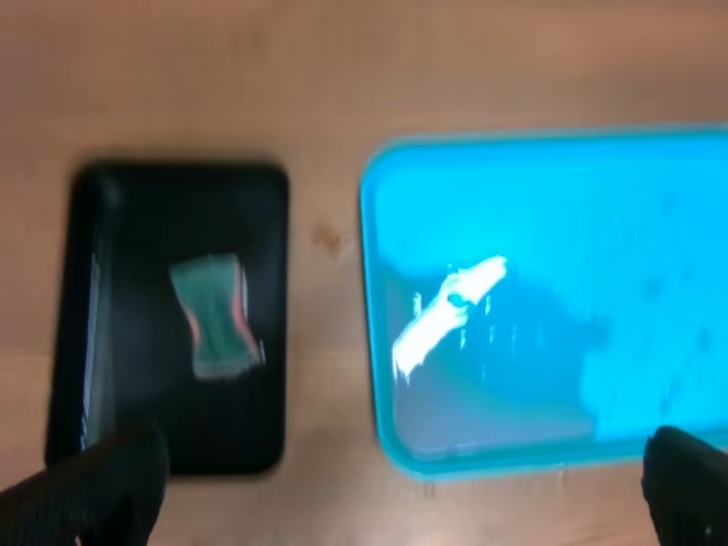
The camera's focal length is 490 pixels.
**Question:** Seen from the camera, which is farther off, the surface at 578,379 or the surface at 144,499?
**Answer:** I'd go with the surface at 578,379.

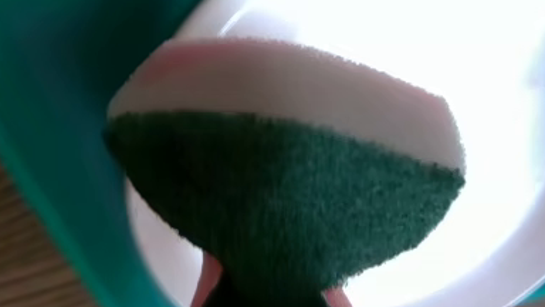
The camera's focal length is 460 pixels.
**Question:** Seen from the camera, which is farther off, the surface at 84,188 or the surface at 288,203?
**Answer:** I'd go with the surface at 84,188.

